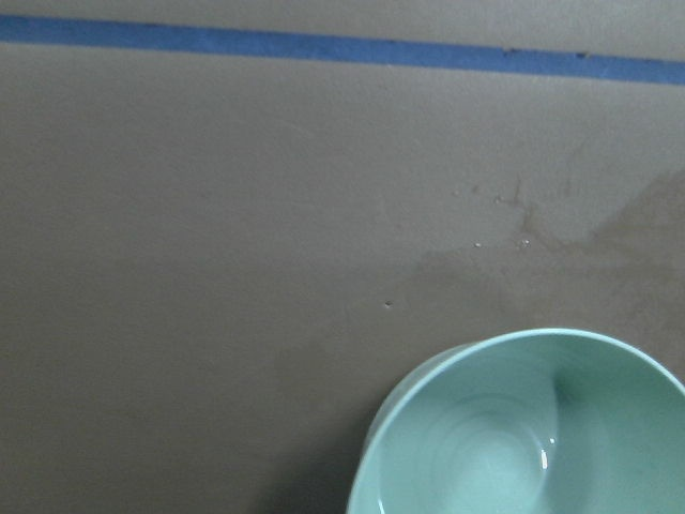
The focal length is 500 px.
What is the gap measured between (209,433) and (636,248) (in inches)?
7.03

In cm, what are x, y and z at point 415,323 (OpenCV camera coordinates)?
(2.7, 2.4, 18.7)

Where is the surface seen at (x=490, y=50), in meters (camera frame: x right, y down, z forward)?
(0.057, -0.081, 0.192)

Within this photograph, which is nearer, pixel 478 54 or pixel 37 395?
pixel 37 395

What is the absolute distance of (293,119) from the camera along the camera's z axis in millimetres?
183

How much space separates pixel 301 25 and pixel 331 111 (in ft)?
0.11

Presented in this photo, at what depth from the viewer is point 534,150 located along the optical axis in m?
0.19

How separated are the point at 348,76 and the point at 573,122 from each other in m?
0.09

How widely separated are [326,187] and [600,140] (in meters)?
0.11

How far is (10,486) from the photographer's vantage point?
0.17 m

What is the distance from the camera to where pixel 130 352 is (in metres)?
0.17

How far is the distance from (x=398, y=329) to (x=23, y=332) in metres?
0.13

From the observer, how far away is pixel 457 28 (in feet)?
0.63

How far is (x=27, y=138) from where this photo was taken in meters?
0.17

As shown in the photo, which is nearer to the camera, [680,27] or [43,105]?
[43,105]

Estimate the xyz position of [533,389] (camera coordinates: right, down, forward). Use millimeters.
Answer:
(72, 49, 188)

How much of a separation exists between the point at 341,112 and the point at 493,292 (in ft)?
0.29

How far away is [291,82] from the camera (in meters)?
0.18

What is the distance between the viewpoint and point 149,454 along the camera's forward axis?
17.5 cm

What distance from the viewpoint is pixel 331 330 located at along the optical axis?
0.18 metres
